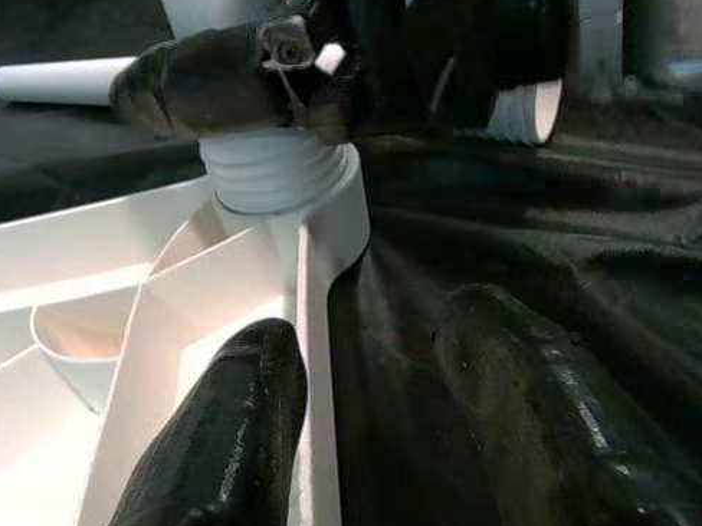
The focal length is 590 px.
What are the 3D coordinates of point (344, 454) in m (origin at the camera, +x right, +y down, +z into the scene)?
(-0.002, 0.051, 0.155)

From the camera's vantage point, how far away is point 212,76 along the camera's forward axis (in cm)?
13.5

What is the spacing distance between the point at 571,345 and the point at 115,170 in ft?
0.87

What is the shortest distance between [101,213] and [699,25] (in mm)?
190

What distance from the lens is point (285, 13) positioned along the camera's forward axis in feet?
0.39

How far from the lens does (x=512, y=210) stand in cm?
22.5

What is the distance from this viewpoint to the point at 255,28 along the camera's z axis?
0.413ft

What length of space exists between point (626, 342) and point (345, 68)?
0.378 ft

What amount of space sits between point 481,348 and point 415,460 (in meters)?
0.07

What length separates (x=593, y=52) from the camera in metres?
0.11

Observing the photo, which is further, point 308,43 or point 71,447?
point 71,447

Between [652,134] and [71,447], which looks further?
[652,134]

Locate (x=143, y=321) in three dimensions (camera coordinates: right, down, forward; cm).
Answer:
(-6.0, 1.7, 16.6)

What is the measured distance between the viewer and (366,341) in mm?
186

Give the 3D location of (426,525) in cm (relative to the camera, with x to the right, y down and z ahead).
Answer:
(1.7, 6.0, 13.5)

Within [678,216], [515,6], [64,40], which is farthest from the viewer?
[64,40]

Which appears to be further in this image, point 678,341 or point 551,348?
point 678,341

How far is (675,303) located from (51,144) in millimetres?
318

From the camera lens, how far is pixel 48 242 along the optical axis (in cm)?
21.8

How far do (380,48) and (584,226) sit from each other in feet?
0.40

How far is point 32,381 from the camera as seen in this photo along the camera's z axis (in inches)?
6.84

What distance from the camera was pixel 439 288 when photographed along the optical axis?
0.652 ft

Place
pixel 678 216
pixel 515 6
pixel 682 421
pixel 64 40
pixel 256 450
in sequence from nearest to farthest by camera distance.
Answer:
pixel 256 450, pixel 515 6, pixel 682 421, pixel 678 216, pixel 64 40
